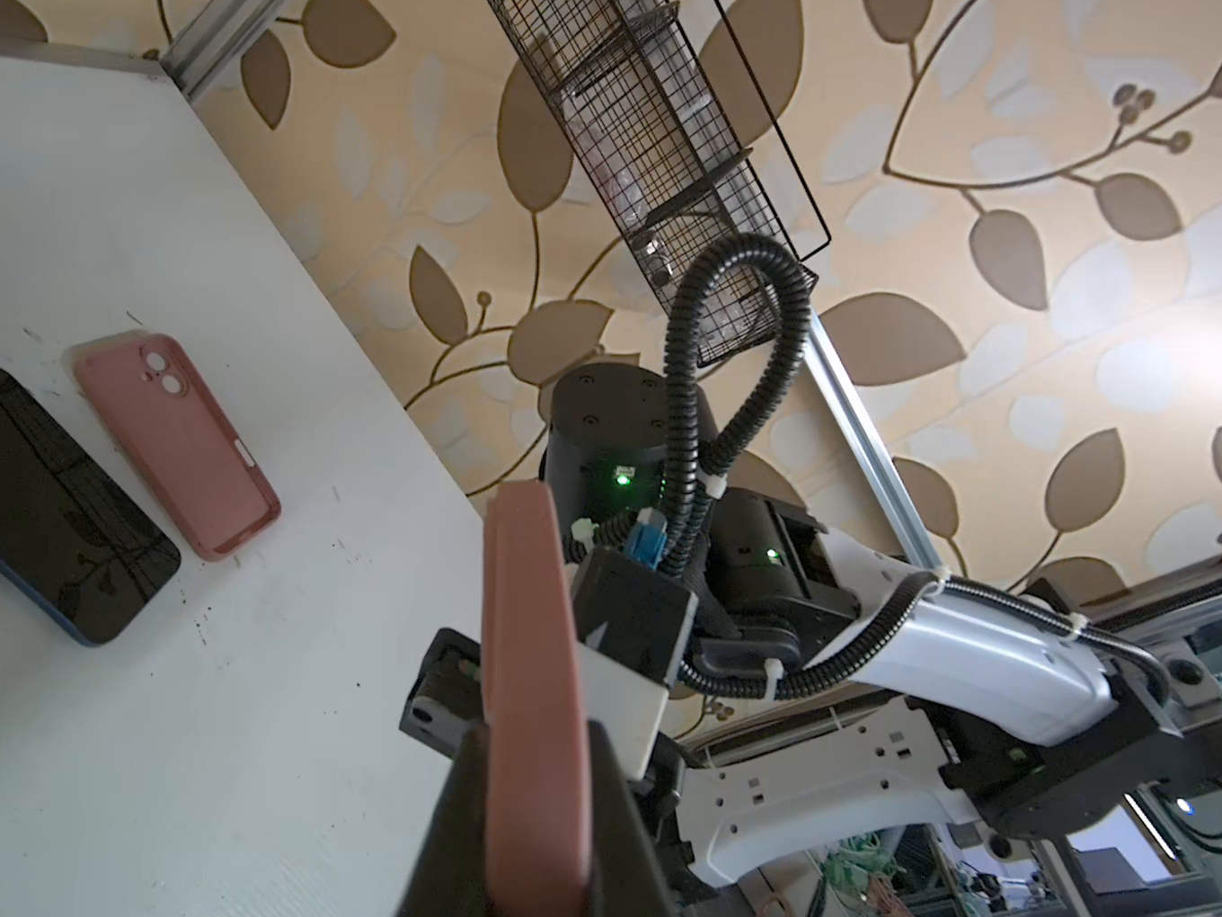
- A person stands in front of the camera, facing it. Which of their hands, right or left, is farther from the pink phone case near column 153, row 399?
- Left.
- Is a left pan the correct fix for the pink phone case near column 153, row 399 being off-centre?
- Yes.
